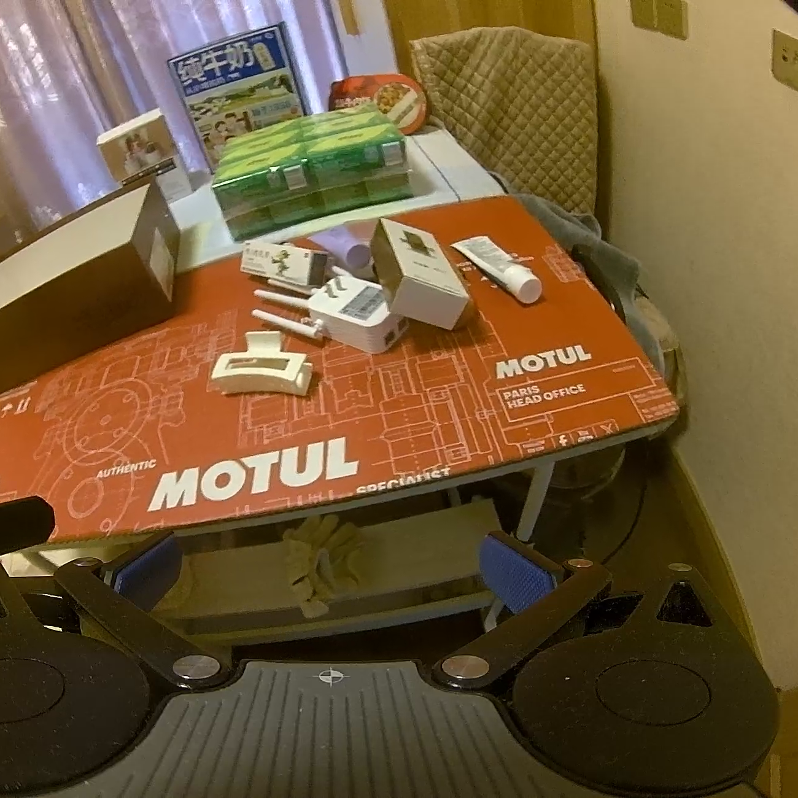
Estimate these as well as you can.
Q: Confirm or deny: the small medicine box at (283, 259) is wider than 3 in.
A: No
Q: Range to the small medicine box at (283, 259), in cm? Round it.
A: About 48 cm from the camera.
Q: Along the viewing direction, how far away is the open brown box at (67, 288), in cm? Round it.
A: Looks like 46 cm.
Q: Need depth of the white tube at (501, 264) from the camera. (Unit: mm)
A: That's 422 mm.
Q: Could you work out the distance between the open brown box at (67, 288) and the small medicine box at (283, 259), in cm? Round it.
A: Around 26 cm.
